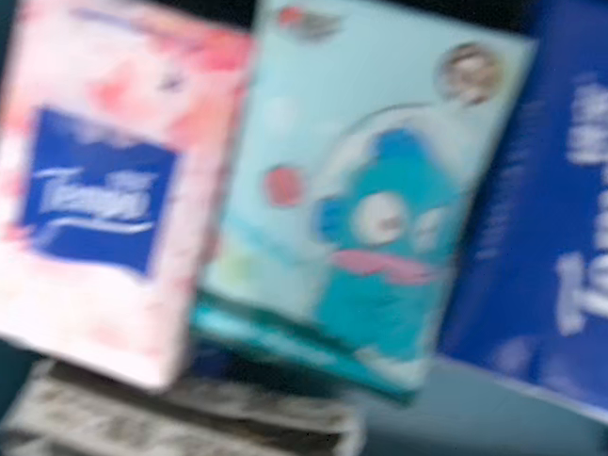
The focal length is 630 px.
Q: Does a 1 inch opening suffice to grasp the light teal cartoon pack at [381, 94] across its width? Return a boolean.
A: false
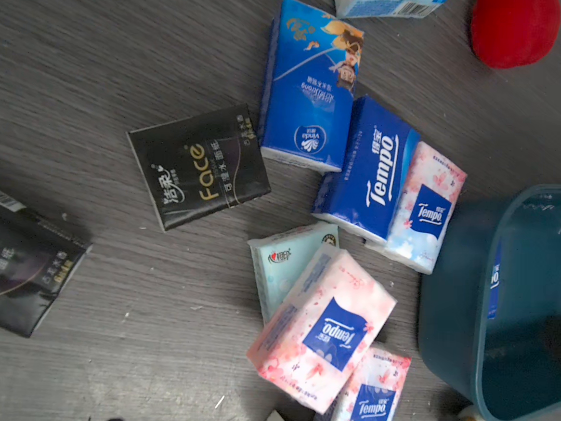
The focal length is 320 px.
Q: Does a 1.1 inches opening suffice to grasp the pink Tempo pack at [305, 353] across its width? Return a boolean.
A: false
